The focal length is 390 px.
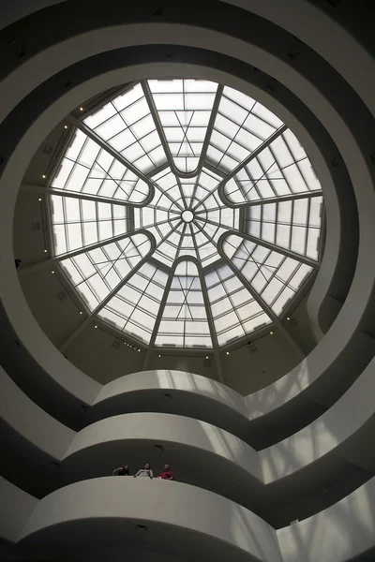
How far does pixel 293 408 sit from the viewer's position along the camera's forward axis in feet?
57.4

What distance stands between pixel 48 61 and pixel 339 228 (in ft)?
36.1

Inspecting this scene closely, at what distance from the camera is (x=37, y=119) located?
470 inches

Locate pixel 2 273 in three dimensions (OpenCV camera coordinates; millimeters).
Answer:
(-7262, -313, 15211)

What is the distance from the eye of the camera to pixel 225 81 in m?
12.4

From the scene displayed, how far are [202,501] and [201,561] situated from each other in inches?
71.7

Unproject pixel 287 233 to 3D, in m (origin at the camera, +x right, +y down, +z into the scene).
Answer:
(5.04, -2.39, 19.56)

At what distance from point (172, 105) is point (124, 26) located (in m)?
7.19

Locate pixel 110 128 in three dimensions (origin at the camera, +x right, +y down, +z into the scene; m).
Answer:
(-3.40, -6.69, 17.03)

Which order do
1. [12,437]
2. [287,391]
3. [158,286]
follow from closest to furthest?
[12,437] → [287,391] → [158,286]

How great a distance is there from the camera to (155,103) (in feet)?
54.4

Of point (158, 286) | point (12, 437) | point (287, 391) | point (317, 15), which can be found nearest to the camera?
point (317, 15)

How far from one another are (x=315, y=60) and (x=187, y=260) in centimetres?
1310

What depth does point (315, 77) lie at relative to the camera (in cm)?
1077

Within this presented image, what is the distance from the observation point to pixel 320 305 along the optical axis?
1662 cm

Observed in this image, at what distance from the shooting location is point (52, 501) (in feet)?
40.0

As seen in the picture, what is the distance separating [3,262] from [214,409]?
1111 centimetres

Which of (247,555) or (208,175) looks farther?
(208,175)

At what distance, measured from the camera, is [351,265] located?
15602 millimetres

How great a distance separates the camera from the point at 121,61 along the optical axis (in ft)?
39.0

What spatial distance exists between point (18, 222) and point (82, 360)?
8.57 meters

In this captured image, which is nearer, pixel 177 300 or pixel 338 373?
pixel 338 373

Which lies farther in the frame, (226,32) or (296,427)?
(296,427)
